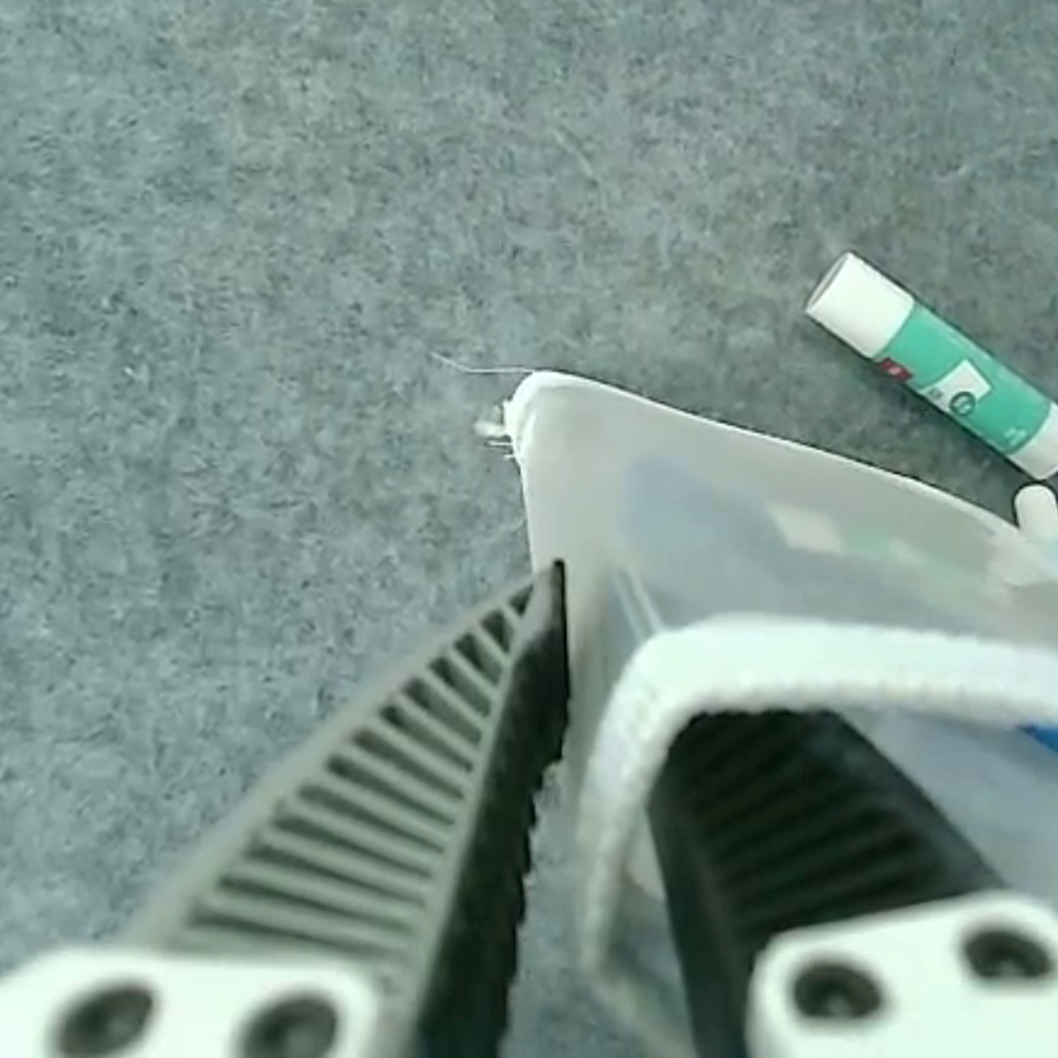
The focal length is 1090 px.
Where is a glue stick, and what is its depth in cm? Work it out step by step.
Position in the image: (944, 368)
Opposite edges: (925, 400), (969, 339)
Size in pixels = sqrt((969 - 925)**2 + (400 - 339)**2) = 75 px
Actual size ~ 1.8 cm
Depth = focal length * actual size / size in pixels = 1090 * 1.8 / 75 = 26.2 cm
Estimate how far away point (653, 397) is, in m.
0.268
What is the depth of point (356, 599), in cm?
26.0
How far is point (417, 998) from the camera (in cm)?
7.4
